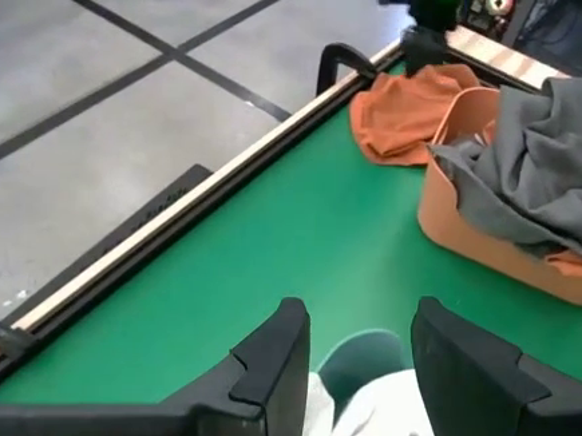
- the dark grey towel at 579,185 approach depth from the fingertips: 35.3 cm.
- the dark grey towel at 579,185 side-to-side offset relative to the gripper: 26.4 cm to the right.
